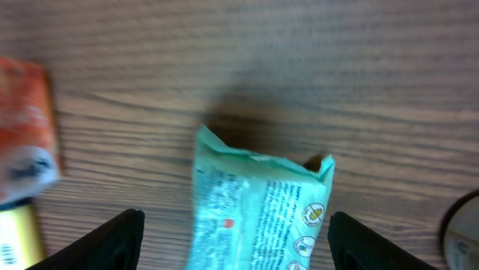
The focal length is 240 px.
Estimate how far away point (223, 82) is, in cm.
14.7
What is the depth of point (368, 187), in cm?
14.8
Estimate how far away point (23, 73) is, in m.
0.137
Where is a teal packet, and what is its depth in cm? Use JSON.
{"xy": [262, 197], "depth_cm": 11.4}
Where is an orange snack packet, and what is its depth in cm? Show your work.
Location: (28, 145)
Opposite edges: (29, 62), (29, 196)
Span in the image = 196 - 62 = 134 px
Physical span ≈ 7.8 cm
Distance = focal length * physical span / span in the image = 240 * 7.8 / 134 = 14.0 cm
